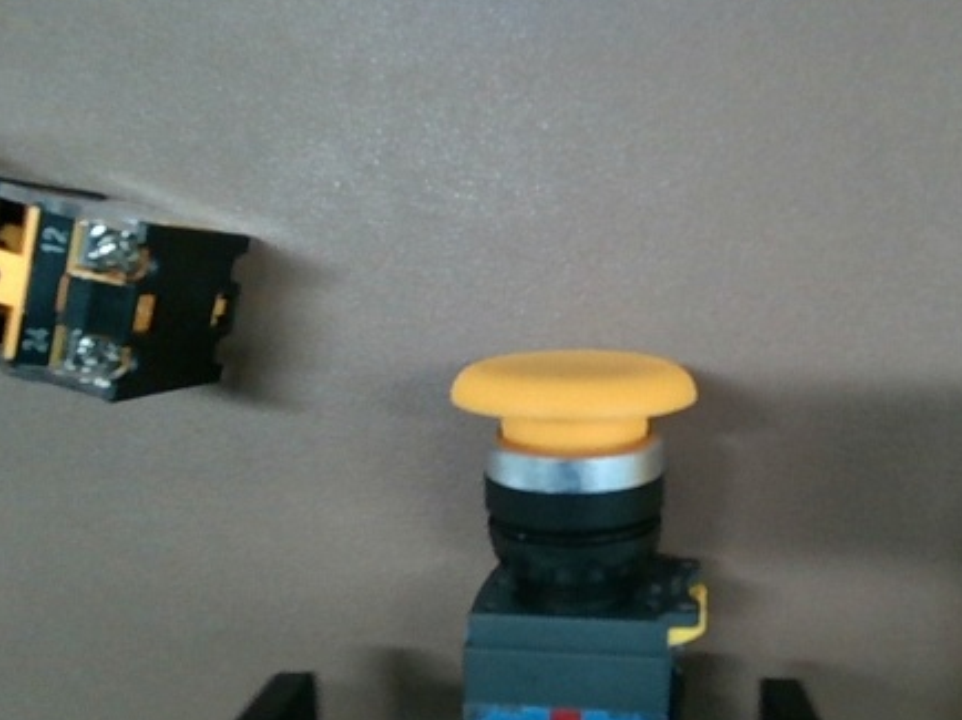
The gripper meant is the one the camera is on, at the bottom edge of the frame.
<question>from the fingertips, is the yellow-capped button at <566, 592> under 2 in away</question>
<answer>yes</answer>
